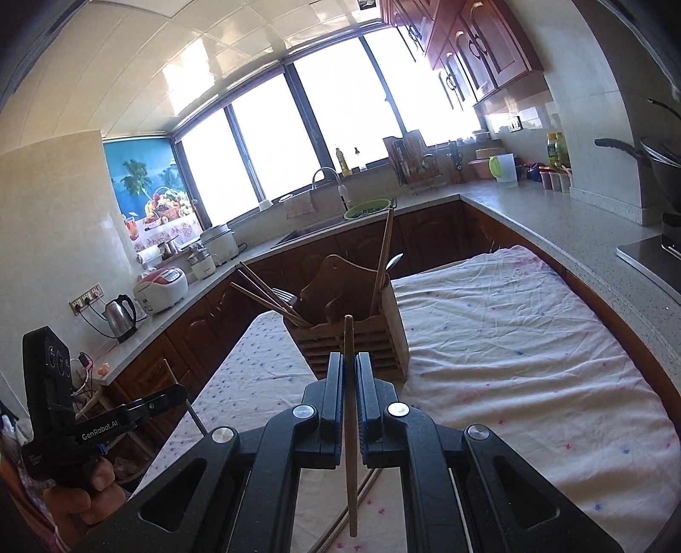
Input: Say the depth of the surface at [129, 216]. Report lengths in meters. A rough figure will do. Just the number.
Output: 1.4
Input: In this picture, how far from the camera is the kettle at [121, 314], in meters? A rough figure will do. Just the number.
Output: 1.0
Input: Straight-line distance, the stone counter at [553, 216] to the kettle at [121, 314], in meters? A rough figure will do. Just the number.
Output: 1.9
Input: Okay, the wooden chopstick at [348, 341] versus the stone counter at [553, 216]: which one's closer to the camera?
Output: wooden chopstick
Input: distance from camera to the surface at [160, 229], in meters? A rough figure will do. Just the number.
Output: 1.7
